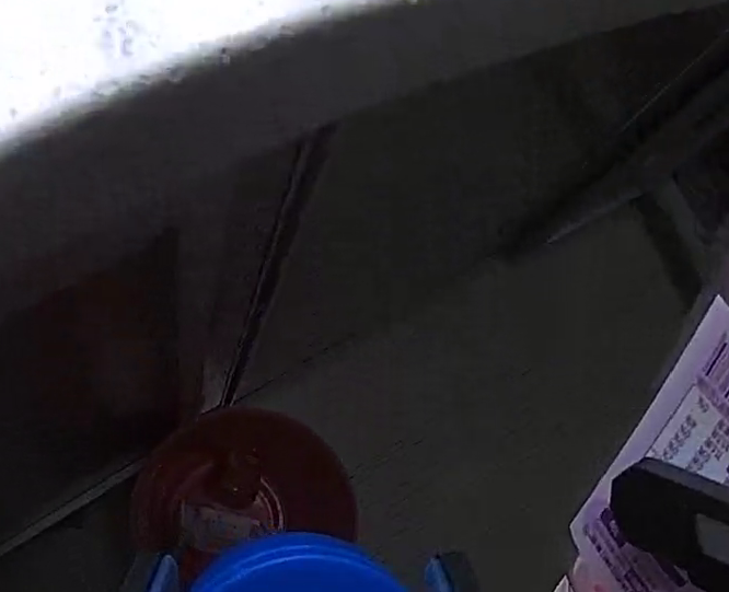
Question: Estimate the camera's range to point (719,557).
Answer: 4.1 in

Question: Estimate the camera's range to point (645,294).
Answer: 42.4 in

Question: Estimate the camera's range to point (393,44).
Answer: 5.4 in

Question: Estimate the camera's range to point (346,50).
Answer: 5.1 in

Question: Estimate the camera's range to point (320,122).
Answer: 5.8 in

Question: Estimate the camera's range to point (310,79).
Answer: 5.2 in

